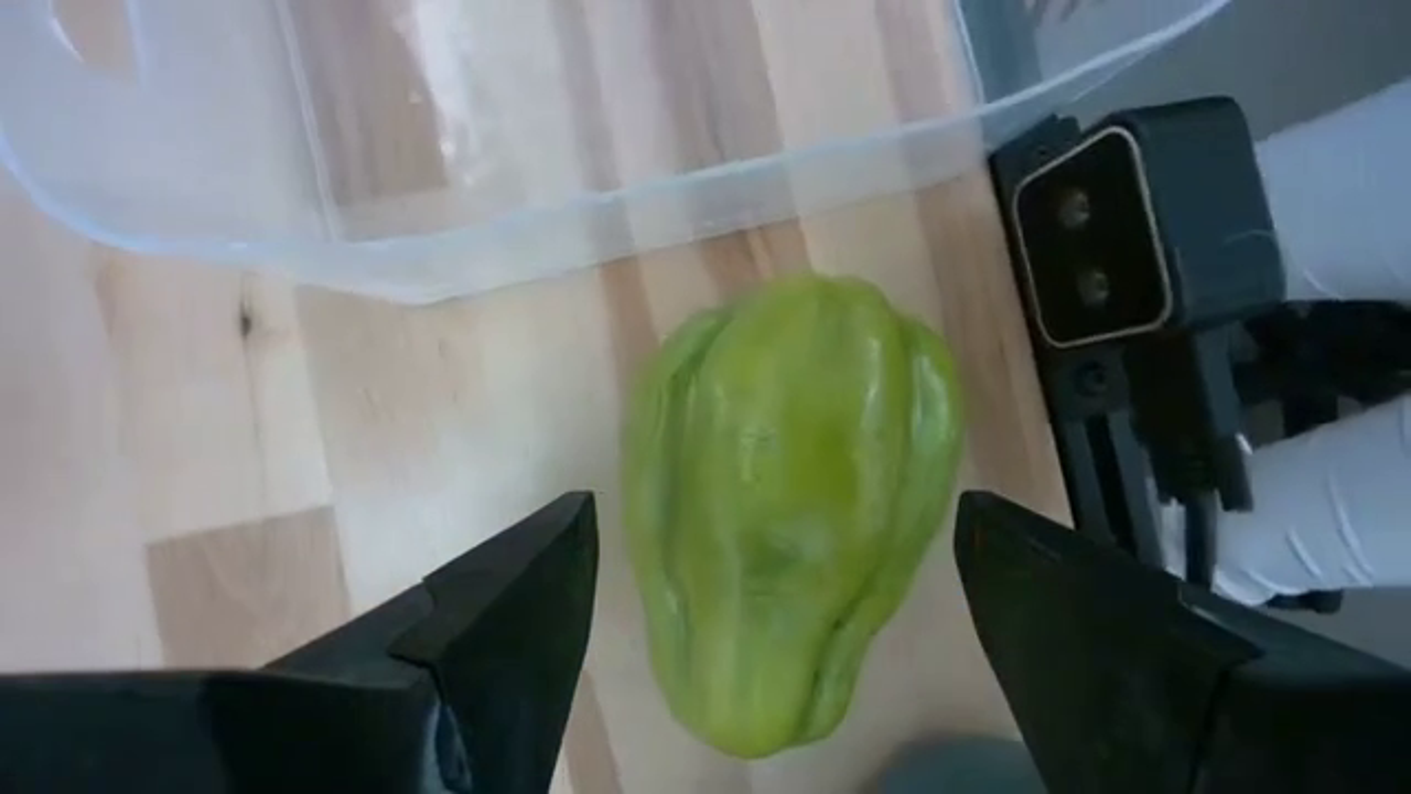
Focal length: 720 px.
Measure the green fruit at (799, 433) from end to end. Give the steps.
Real size ~ 9.7 cm
Endpoints: (666, 700), (873, 287)
Size in the image = sqrt((873 - 666)**2 + (700 - 287)**2) = 462 px
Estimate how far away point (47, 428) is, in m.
0.173
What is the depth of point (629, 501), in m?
0.148
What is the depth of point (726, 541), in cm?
13.1
